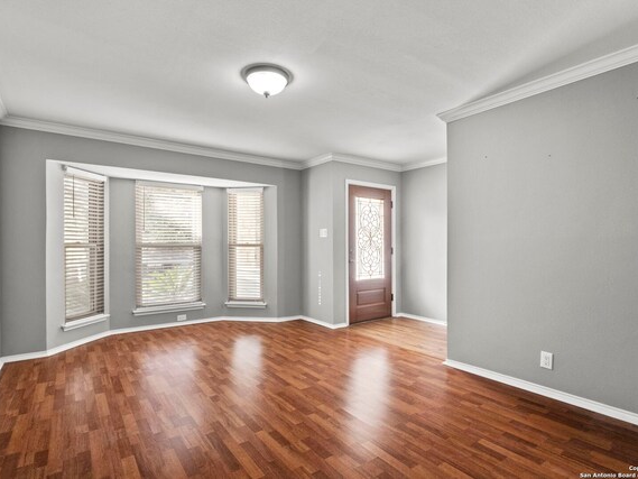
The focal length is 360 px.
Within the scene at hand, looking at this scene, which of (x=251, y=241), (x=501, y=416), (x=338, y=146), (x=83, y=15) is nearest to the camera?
(x=83, y=15)

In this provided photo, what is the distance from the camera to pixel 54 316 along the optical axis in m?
4.16

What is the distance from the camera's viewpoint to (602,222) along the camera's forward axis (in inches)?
107

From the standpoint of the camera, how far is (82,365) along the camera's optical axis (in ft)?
12.3

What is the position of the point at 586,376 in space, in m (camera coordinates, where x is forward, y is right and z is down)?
(2.77, 2.08, 1.06)

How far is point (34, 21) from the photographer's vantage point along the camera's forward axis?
2.22 metres

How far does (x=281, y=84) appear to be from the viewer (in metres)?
2.90

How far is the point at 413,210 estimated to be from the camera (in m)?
6.23

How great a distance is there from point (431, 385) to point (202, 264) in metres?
3.97

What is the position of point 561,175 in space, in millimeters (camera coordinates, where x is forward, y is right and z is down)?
(2945, 1995, -526)

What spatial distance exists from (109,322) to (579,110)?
19.4ft

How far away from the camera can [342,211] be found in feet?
18.2

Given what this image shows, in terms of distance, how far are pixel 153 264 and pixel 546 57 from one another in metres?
5.27

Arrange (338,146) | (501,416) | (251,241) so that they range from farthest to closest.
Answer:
(251,241)
(338,146)
(501,416)

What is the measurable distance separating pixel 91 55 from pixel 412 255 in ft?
17.0

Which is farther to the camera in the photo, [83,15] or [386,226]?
[386,226]

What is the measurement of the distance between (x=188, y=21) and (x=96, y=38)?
0.70 meters

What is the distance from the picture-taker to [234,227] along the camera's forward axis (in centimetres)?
594

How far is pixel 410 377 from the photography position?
11.2 ft

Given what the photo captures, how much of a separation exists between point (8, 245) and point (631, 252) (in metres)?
5.74

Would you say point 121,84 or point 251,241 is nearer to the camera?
point 121,84

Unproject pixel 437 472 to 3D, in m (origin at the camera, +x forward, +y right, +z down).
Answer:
(1.98, 0.66, 1.30)

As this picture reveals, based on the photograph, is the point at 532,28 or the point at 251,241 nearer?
the point at 532,28
